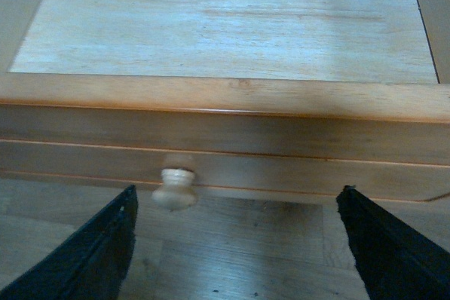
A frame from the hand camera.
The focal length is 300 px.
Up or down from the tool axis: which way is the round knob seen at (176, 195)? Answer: Down
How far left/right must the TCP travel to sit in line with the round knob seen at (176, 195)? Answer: Left by 2.5 cm
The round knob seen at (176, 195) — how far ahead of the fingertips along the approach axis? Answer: 3.8 cm
